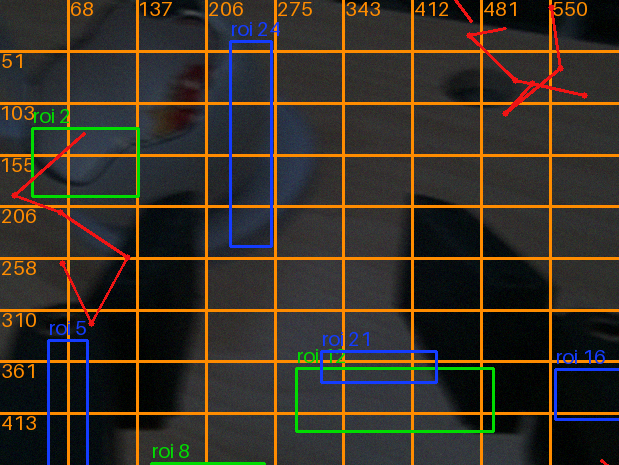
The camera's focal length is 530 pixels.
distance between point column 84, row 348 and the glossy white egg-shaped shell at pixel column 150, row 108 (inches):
11.8
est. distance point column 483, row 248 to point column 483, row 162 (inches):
10.5
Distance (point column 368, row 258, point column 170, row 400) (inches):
8.7
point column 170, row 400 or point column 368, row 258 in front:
point column 170, row 400
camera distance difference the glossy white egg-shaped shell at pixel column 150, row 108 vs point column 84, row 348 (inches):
10.8
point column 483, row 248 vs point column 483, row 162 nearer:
point column 483, row 248
